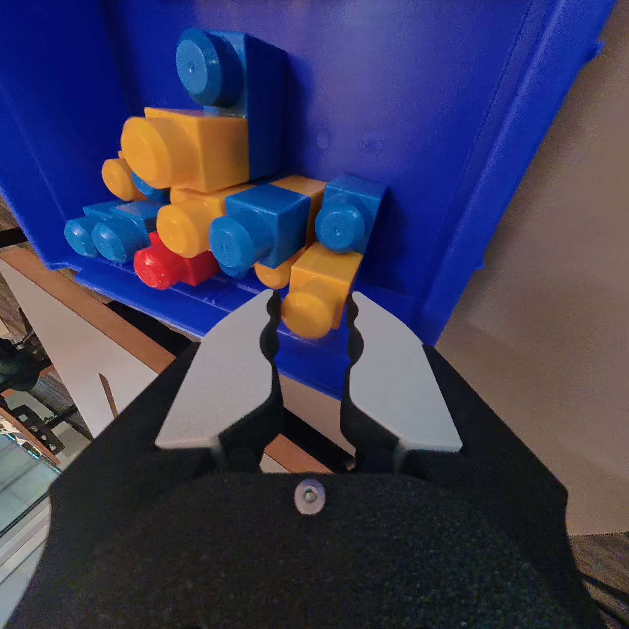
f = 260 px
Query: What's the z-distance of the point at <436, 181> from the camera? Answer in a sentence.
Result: The point at <436, 181> is at a depth of 0.156 metres.
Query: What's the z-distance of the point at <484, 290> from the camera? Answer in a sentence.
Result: The point at <484, 290> is at a depth of 0.178 metres.
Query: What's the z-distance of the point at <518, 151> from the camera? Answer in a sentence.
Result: The point at <518, 151> is at a depth of 0.100 metres.
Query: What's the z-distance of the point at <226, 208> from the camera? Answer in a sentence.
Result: The point at <226, 208> is at a depth of 0.133 metres.
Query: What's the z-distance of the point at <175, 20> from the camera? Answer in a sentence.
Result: The point at <175, 20> is at a depth of 0.169 metres.
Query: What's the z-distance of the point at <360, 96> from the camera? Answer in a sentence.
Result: The point at <360, 96> is at a depth of 0.151 metres.
